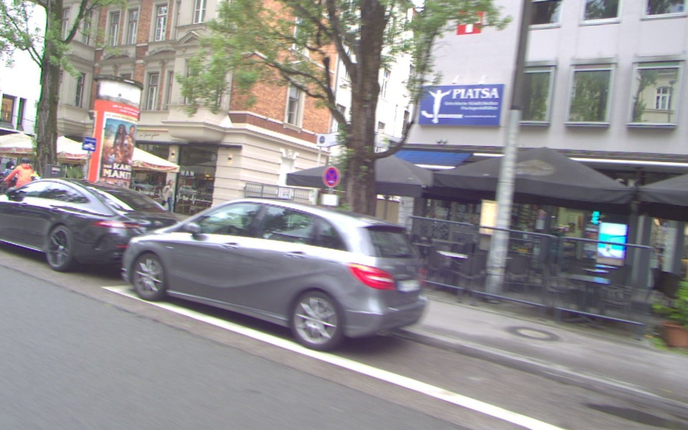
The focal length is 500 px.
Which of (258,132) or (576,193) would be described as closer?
(576,193)

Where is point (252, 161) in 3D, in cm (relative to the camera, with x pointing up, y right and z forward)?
(244, -432, 2372)

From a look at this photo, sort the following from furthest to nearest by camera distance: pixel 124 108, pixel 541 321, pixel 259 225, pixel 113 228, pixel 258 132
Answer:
pixel 258 132, pixel 124 108, pixel 541 321, pixel 113 228, pixel 259 225

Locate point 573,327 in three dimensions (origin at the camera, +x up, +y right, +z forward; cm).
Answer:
(-176, 373, 807)

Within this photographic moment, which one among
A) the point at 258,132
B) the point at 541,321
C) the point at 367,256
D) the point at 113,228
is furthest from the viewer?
the point at 258,132

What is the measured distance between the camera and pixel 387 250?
208 inches

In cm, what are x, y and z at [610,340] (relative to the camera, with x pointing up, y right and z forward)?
(-183, 404, 752)

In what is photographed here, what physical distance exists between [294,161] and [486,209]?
41.2 ft

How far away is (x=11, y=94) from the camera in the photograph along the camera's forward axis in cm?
3882

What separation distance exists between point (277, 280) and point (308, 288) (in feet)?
1.33

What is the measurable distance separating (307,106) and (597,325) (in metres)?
20.9

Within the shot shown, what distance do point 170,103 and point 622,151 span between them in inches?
761

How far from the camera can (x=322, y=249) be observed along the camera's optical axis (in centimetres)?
553

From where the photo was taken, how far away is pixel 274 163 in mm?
25058

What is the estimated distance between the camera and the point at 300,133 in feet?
87.1

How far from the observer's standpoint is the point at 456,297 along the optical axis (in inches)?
388

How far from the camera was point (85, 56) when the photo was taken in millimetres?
29997

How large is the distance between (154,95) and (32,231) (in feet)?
67.4

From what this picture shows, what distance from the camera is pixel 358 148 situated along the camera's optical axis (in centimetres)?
1104

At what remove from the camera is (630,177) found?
14.4 m

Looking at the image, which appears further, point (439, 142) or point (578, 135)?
point (439, 142)

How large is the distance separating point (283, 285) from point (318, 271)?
19.6 inches

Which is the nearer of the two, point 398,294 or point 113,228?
point 398,294
